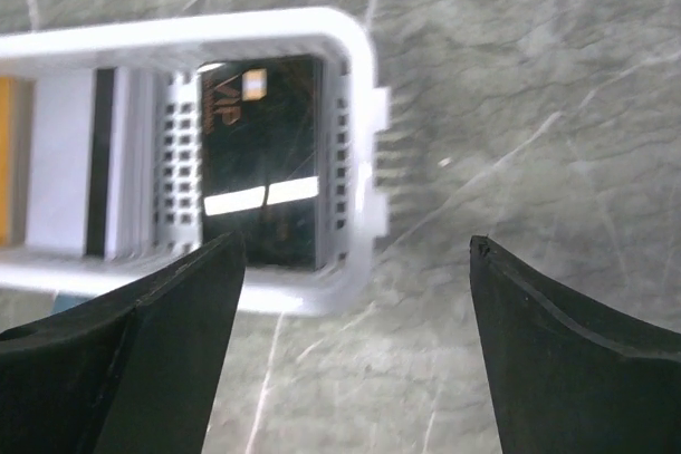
Prompt: gripper has to go right for the white basket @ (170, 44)?
Response: No

Prompt: Checking: how far is the white basket from my camera right now?
Response: 192 millimeters

